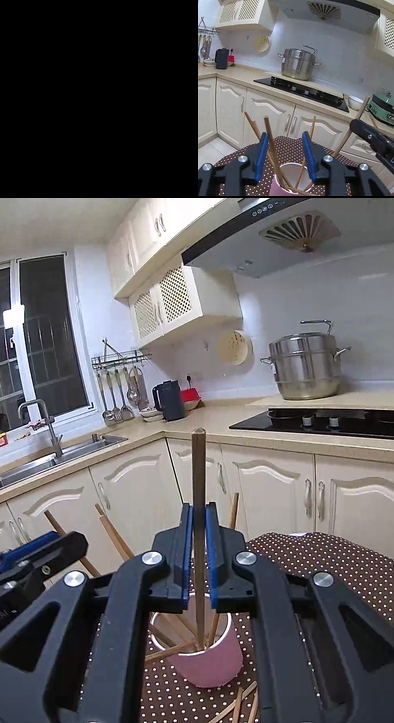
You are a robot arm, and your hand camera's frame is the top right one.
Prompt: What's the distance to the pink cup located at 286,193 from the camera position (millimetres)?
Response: The camera is 169 millimetres from the pink cup located at 286,193.

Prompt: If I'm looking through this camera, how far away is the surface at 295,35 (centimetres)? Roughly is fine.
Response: It's 125 centimetres away.

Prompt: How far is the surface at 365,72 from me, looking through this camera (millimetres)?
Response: Depth: 1122 millimetres.

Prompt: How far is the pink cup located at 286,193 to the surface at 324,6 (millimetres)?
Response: Estimated: 1171 millimetres.

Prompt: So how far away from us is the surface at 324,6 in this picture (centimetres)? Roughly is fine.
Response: The depth is 80 centimetres.

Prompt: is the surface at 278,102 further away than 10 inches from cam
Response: yes

